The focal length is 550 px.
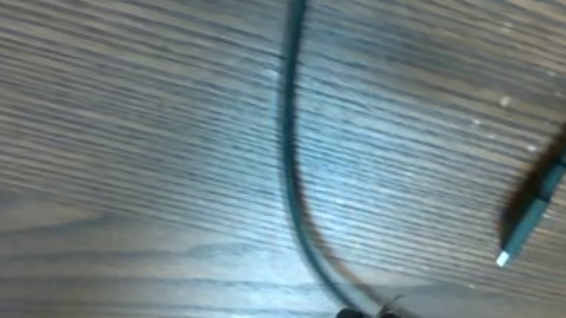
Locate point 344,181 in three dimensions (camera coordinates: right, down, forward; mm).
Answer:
(20, 7, 173)

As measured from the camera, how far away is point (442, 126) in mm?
156

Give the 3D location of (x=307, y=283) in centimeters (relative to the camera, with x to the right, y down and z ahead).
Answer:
(1.0, 4.6, 20.5)

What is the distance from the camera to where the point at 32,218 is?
201 mm

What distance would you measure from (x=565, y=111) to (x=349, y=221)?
78mm

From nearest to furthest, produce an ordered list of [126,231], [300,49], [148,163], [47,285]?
[300,49] < [148,163] < [126,231] < [47,285]

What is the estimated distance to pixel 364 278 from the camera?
20.0 centimetres

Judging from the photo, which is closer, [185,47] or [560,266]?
[185,47]

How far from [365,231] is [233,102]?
6.4 cm

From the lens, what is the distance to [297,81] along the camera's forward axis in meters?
0.154

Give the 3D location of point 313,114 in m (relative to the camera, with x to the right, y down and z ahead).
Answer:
(0.009, -0.013, 0.160)

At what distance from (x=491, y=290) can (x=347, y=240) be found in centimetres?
6.0

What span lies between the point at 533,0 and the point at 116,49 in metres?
0.112

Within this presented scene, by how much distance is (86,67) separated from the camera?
0.161m

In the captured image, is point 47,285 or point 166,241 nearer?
point 166,241

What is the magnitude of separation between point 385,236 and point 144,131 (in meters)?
0.085

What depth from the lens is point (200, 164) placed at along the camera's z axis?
177mm

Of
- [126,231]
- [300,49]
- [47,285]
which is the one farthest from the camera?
[47,285]

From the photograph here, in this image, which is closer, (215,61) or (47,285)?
(215,61)

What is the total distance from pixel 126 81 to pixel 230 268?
8.0 cm

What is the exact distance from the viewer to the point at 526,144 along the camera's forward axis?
15.5 cm

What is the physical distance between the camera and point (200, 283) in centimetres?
21.2

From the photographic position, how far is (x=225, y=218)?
190 millimetres
